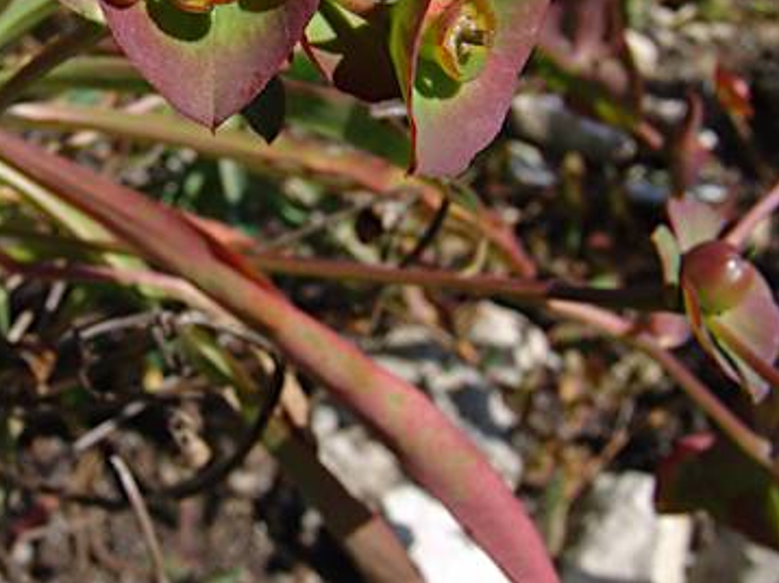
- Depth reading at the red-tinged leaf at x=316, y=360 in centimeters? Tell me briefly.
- Maybe 20.2 centimetres.
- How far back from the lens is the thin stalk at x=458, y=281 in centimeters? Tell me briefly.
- Roughly 20.6 centimetres from the viewpoint.
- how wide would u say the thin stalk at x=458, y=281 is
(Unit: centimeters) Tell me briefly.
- It measures about 0.2 centimetres.
